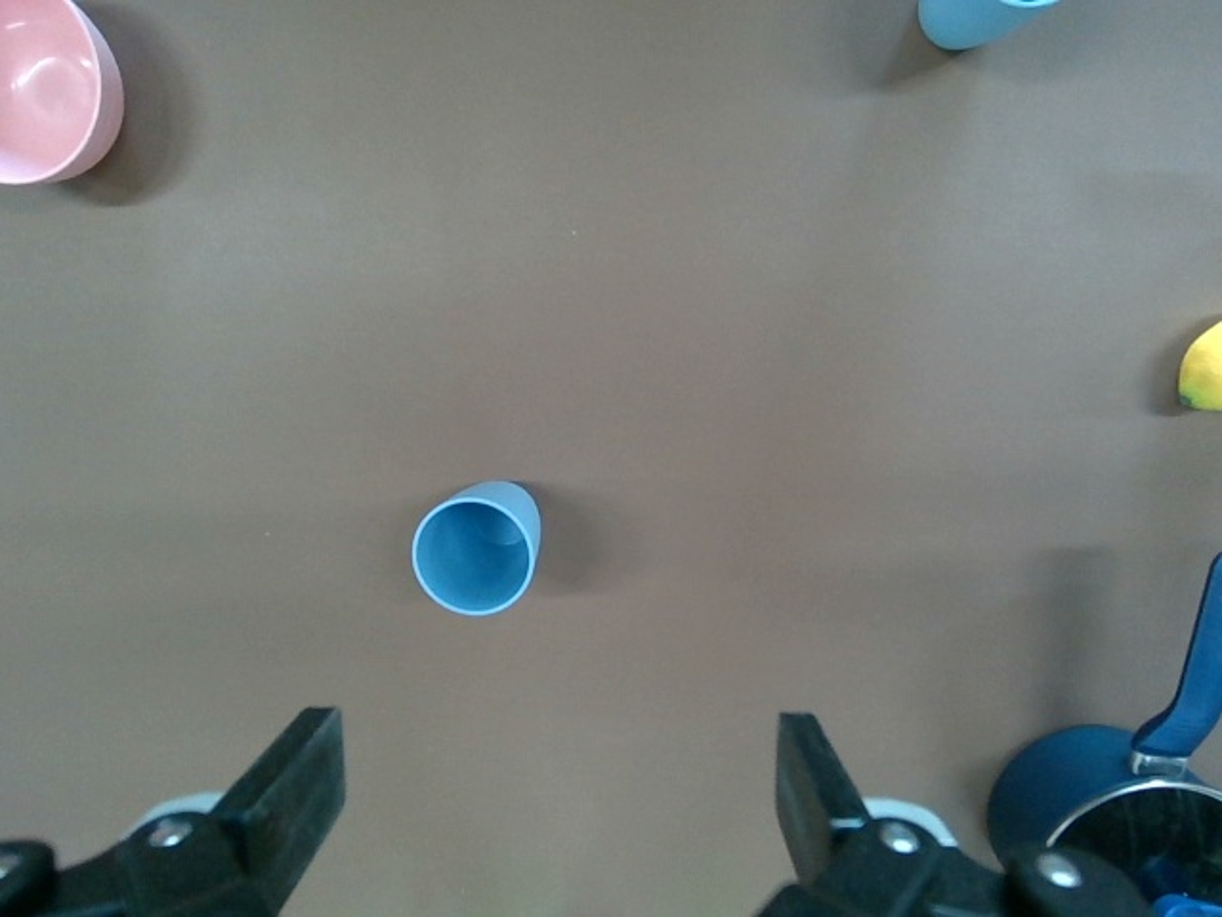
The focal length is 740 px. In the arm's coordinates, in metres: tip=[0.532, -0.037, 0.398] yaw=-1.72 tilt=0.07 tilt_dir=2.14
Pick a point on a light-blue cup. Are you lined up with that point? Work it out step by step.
Light-blue cup: pixel (478, 543)
Going straight down, the gripper lands at: (625, 453)
Error right in the picture ≈ -0.110 m
Error up in the picture ≈ -0.064 m
Picture right, in the arm's axes = (cos(yaw), sin(yaw)) = (cos(-1.72), sin(-1.72)) = (-0.149, -0.989)
Picture up, in the arm's axes = (-sin(yaw), cos(yaw)) = (0.989, -0.149)
Move = error right · picture right + error up · picture up = -0.110 · (-0.149, -0.989) + (-0.064) · (0.989, -0.149) = (-0.047, 0.118) m
Target = tip + move = (0.532, -0.037) + (-0.047, 0.118) = (0.485, 0.081) m
Distance to move = √((-0.047)² + 0.118²) = 0.127 m
Lined up (within 0.02 m)? 0.127 ≥ 0.02, so no
